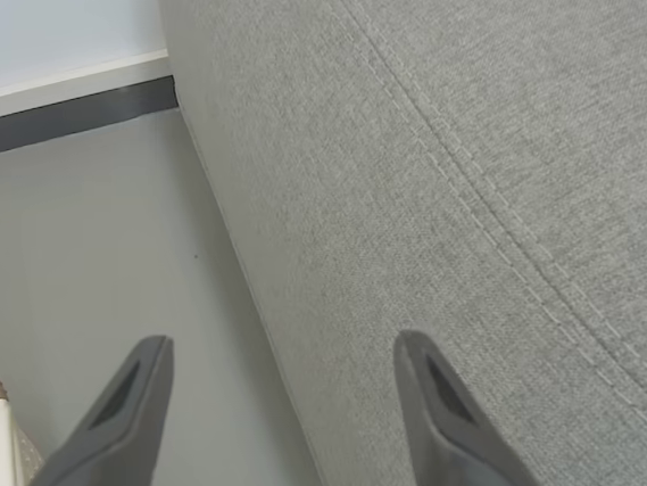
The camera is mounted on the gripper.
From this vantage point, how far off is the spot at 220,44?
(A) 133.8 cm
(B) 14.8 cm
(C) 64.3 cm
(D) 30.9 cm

(D)

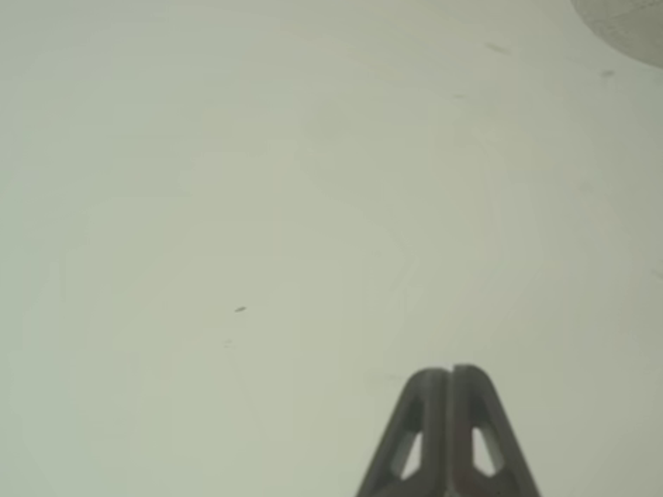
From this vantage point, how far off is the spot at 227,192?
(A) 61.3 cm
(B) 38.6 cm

(A)

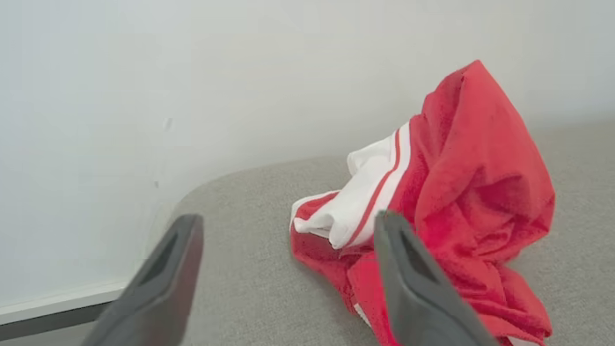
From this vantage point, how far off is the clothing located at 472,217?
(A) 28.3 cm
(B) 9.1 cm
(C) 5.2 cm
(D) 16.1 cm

(A)

